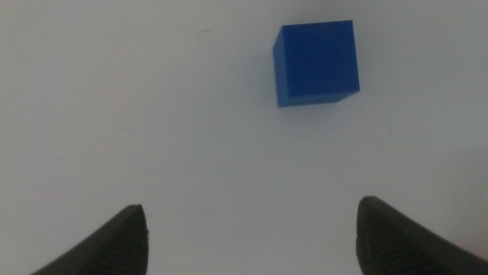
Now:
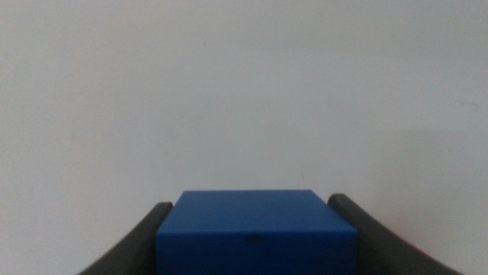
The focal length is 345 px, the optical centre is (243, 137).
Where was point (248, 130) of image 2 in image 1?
[316, 164]
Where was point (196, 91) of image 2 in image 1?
[261, 135]
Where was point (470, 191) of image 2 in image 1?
out of view
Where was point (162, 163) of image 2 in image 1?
[239, 210]
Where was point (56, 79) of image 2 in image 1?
[125, 145]
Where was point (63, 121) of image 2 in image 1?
[137, 185]
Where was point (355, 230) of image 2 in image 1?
on the gripper
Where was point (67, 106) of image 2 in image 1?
[139, 170]
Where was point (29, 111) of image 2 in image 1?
[101, 181]
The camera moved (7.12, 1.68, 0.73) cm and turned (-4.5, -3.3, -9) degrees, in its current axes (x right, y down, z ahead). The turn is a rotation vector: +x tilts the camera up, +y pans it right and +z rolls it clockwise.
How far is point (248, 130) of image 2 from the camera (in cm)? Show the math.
In image 1: (316, 164)
Lens distortion: small
With the camera's turn undone = (316, 164) rotated by (4.5, 3.3, 9) degrees = (334, 150)
Parallax in x = 334 - 248 = 86 px
Pixels from centre = 334 - 243 = 91 px
Depth = (focal length · move right - pixels from centre · move ahead) / parallax = (345 · 7.12 - 91 · 0.73) / 86 = (2456.4 - 66.43) / 86 = 2389.97 / 86 = 27.8 cm
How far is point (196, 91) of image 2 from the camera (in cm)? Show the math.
In image 1: (261, 135)
Lens distortion: small
With the camera's turn undone = (261, 135) rotated by (4.5, 3.3, 9) degrees = (283, 112)
Parallax in x = 283 - 196 = 87 px
Pixels from centre = 283 - 243 = 40 px
Depth = (focal length · move right - pixels from centre · move ahead) / parallax = (345 · 7.12 - 40 · 0.73) / 87 = (2456.4 - 29.2) / 87 = 2427.2 / 87 = 27.9 cm
